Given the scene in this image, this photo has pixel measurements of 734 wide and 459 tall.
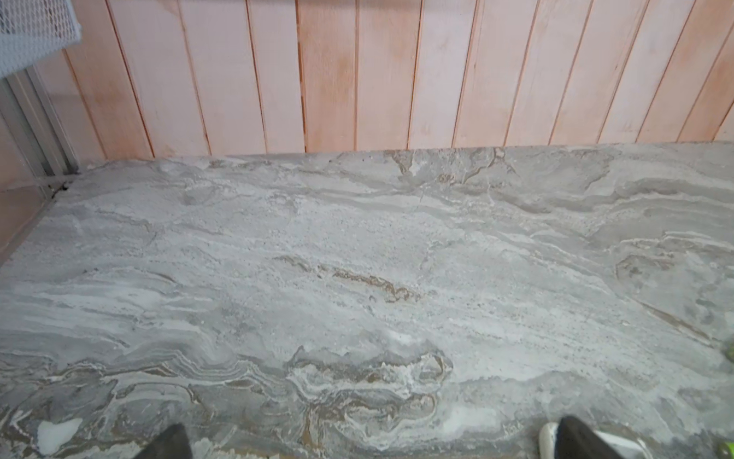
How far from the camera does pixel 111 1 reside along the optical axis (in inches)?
14.77

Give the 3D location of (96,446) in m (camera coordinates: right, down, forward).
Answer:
(-0.144, 0.108, 0.197)

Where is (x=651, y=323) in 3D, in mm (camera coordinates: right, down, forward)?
(214, 66, 273)

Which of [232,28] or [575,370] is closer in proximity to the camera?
[575,370]

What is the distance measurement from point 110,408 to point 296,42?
364mm

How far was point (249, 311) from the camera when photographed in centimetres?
26.9

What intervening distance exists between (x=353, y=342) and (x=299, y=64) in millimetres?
316

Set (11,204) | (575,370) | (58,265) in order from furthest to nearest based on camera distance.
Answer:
(11,204), (58,265), (575,370)

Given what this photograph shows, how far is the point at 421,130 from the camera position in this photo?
49.3cm

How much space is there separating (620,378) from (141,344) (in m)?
0.32

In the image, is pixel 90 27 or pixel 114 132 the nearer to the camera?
pixel 90 27

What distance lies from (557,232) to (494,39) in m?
0.24

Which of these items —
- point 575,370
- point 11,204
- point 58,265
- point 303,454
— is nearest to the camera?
point 303,454

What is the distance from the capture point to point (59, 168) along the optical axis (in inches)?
16.83

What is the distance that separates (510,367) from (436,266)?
0.10m

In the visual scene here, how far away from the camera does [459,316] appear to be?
27.2 centimetres

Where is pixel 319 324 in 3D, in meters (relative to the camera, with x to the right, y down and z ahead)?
(-0.034, 0.063, 0.263)

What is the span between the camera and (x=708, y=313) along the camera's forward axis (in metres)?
0.28

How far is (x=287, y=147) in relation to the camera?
18.87 inches

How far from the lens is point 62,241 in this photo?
319 mm

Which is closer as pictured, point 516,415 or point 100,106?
point 516,415

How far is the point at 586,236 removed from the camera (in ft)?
1.15
